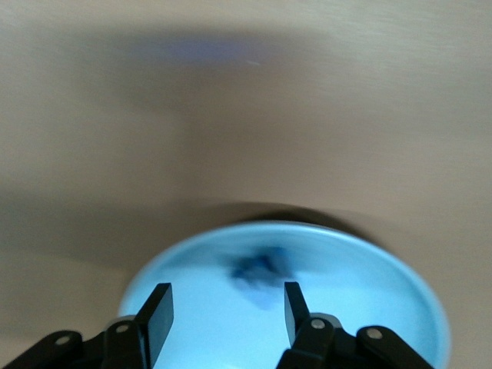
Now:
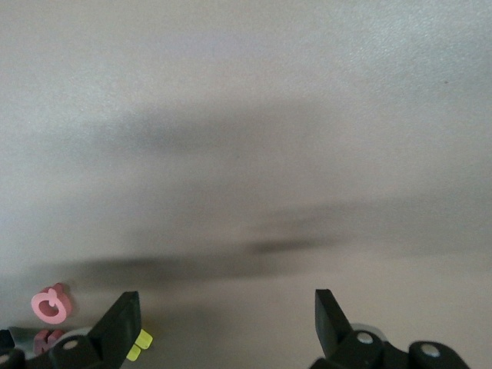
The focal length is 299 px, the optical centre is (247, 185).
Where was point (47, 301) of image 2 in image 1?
out of view
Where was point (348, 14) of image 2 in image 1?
out of view
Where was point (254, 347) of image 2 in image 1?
out of view
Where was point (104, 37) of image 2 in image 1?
out of view
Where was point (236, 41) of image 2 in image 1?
out of view
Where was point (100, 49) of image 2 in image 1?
out of view
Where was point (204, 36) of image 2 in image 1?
out of view
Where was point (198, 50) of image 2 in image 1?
out of view
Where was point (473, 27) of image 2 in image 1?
out of view
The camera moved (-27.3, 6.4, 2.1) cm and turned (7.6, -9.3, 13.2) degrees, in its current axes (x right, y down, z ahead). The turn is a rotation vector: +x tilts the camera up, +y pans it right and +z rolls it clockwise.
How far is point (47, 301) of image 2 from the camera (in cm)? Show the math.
Match in image 1: out of view, so can't triangulate
Estimated depth ~ 26.1 cm
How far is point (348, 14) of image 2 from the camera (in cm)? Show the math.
Match in image 1: out of view, so can't triangulate
Estimated depth ~ 16.1 cm
